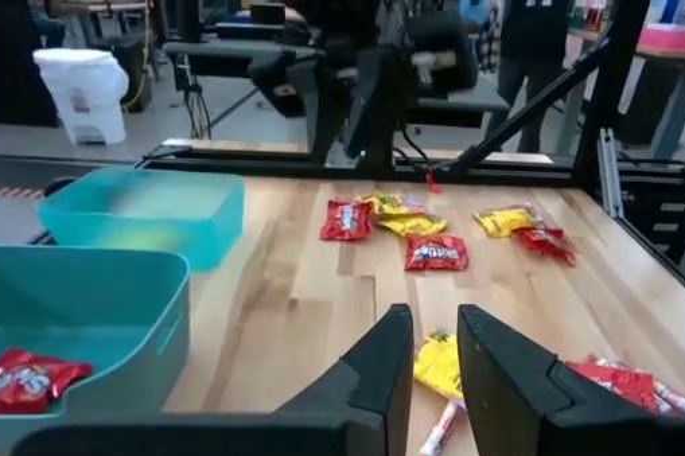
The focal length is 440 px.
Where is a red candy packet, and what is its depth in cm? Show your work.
Location: (346, 223)
Edges: (326, 220), (369, 220)
Size in the image = 369 − 326 = 43 px
Real size ≈ 5.8 cm
Distance = focal length × real size ÷ size in the image = 440 × 5.8 ÷ 43 = 59.3 cm
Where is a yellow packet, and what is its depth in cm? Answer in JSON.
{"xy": [436, 363], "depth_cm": 35.2}
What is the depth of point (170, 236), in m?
0.451
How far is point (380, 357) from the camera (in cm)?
7.6
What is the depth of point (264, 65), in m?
0.355
